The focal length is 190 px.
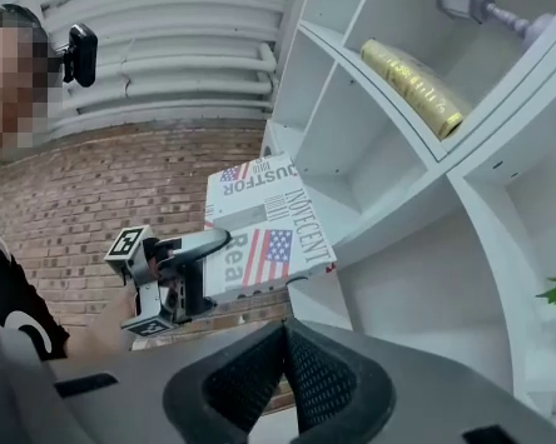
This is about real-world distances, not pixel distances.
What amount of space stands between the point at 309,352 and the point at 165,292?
20.1 cm

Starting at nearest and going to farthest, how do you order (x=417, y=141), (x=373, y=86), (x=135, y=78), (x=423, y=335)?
(x=417, y=141)
(x=373, y=86)
(x=423, y=335)
(x=135, y=78)

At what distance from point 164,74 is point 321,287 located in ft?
5.170

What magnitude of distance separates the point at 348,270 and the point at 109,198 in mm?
1311

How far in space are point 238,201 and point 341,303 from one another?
0.694m

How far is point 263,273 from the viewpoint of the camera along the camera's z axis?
0.719 ft

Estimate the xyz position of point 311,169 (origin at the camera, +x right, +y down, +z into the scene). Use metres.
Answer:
(0.114, -0.183, 0.638)

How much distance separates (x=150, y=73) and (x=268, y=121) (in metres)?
0.956

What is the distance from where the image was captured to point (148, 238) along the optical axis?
0.238 meters

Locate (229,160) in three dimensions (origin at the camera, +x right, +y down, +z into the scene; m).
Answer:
(-0.305, -0.388, 1.152)

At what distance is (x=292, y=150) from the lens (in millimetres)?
714

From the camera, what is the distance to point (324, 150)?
0.561 m

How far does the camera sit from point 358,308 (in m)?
0.757

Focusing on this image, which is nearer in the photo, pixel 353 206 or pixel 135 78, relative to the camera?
pixel 353 206

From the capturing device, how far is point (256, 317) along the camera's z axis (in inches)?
31.14

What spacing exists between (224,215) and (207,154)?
1.023m

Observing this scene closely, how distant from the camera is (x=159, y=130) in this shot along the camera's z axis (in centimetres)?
114.5

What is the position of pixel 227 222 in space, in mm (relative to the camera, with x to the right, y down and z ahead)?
(-75, 0, 274)

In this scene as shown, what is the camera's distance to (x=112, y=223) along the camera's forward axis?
0.805 m

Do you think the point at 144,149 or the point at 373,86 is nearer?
the point at 373,86

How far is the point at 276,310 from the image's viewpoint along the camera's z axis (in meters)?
0.822

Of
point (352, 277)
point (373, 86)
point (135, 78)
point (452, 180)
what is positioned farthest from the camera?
point (135, 78)

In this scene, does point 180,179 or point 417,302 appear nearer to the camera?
point 417,302
